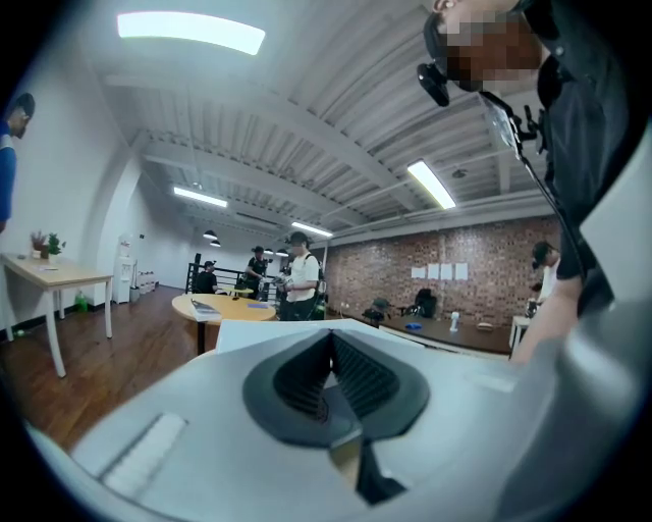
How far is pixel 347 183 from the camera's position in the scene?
8.937 feet

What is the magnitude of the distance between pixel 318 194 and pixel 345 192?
1.962 ft

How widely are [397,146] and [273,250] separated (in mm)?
4707

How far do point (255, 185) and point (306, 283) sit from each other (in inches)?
82.40

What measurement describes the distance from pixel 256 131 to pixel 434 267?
374.4cm

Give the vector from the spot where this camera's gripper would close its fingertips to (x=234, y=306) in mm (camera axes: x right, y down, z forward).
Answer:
(-896, 439, 1214)

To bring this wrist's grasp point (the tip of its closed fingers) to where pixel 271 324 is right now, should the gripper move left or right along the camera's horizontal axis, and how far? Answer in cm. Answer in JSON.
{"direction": "left", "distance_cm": 15.8}

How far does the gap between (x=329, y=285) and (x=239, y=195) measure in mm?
3817

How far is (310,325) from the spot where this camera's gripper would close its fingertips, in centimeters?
36.2

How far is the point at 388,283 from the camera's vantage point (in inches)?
133.83

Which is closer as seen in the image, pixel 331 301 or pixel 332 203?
pixel 332 203

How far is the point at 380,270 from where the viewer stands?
366.2 cm

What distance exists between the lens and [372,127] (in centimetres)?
149.2

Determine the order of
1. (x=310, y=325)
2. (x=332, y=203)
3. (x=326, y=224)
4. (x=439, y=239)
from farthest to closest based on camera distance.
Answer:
(x=326, y=224) → (x=332, y=203) → (x=439, y=239) → (x=310, y=325)

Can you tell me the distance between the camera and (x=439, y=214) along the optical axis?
2441 millimetres

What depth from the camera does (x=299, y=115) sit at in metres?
1.297

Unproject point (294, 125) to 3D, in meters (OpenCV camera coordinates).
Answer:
(-0.332, -1.366, 1.319)

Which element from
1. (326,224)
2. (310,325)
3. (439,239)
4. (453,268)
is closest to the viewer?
(310,325)

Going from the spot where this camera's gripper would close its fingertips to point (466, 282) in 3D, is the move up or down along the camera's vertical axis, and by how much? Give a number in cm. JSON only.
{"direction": "down", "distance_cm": 41.9}

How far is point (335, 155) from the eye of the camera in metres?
1.720

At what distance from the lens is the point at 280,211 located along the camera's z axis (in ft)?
14.295

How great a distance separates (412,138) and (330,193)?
1.932m

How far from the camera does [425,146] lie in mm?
1557

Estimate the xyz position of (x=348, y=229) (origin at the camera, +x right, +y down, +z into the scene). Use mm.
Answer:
(611, -705, 4137)

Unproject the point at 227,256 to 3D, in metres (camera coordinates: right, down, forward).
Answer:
(-3.168, 0.025, 4.444)

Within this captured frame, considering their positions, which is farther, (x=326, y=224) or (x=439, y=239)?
(x=326, y=224)

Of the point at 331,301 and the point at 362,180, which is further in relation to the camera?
the point at 331,301
